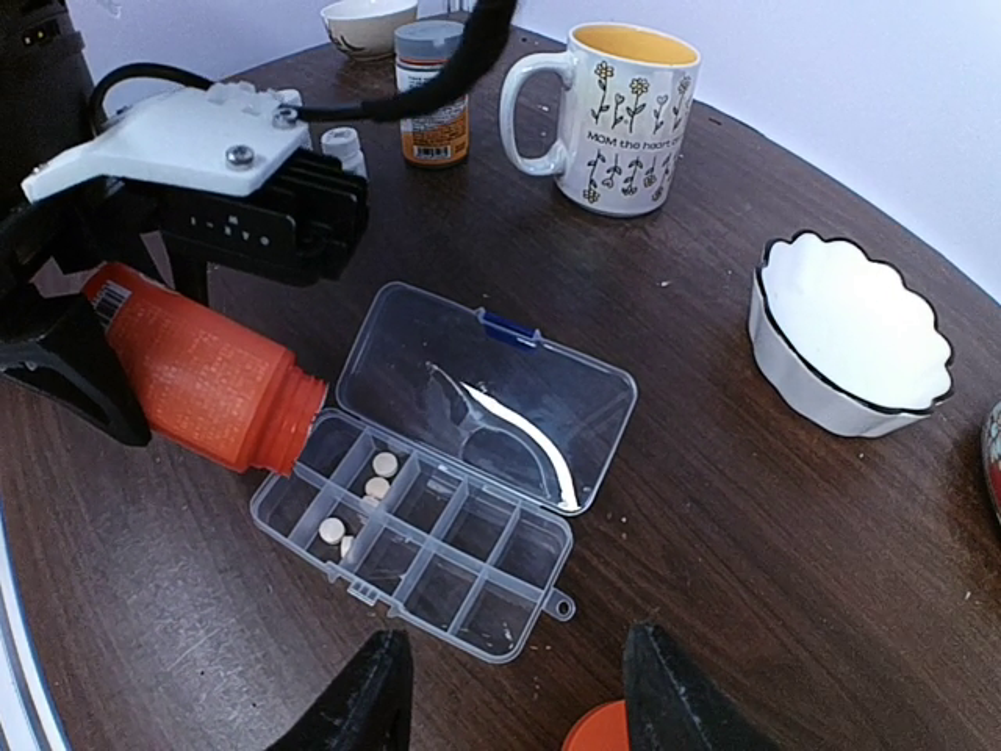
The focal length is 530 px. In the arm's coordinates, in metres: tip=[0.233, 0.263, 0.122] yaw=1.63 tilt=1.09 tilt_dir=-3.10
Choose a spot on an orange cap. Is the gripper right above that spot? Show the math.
Orange cap: pixel (602, 728)
Where the gripper would land: (506, 696)
Offset right in the image ≈ 0.037 m
Offset up in the image ≈ -0.015 m
Image right, in the arm's axes = (cos(yaw), sin(yaw)) = (cos(1.63), sin(1.63)) = (-0.059, 0.998)
Image up, in the arm's axes = (-sin(yaw), cos(yaw)) = (-0.998, -0.059)
Move = offset right × image right + offset up × image up = 0.037 × (-0.059, 0.998) + (-0.015) × (-0.998, -0.059) = (0.013, 0.038) m
Goal = tip + move = (0.233, 0.263) + (0.013, 0.038) = (0.246, 0.301) m
Length of the move = √(0.013² + 0.038²) = 0.040 m
Lined up (within 0.02 m)? 0.040 ≥ 0.02, so no
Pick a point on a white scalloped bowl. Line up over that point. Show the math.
White scalloped bowl: pixel (850, 344)
Where the gripper would land: (506, 696)
Offset right in the image ≈ 0.218 m
Offset up in the image ≈ 0.177 m
Image right, in the arm's axes = (cos(yaw), sin(yaw)) = (cos(1.63), sin(1.63)) = (-0.059, 0.998)
Image up, in the arm's axes = (-sin(yaw), cos(yaw)) = (-0.998, -0.059)
Move = offset right × image right + offset up × image up = 0.218 × (-0.059, 0.998) + 0.177 × (-0.998, -0.059) = (-0.190, 0.207) m
Goal = tip + move = (0.233, 0.263) + (-0.190, 0.207) = (0.043, 0.470) m
Length of the move = √((-0.190)² + 0.207²) = 0.281 m
Already lined up (within 0.02 m)? 0.281 ≥ 0.02, so no
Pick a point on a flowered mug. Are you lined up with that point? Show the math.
Flowered mug: pixel (627, 77)
Where the gripper would land: (506, 696)
Offset right in the image ≈ 0.069 m
Offset up in the image ≈ 0.286 m
Image right, in the arm's axes = (cos(yaw), sin(yaw)) = (cos(1.63), sin(1.63)) = (-0.059, 0.998)
Image up, in the arm's axes = (-sin(yaw), cos(yaw)) = (-0.998, -0.059)
Move = offset right × image right + offset up × image up = 0.069 × (-0.059, 0.998) + 0.286 × (-0.998, -0.059) = (-0.289, 0.052) m
Goal = tip + move = (0.233, 0.263) + (-0.289, 0.052) = (-0.056, 0.315) m
Length of the move = √((-0.289)² + 0.052²) = 0.294 m
Lined up (within 0.02 m)? 0.294 ≥ 0.02, so no
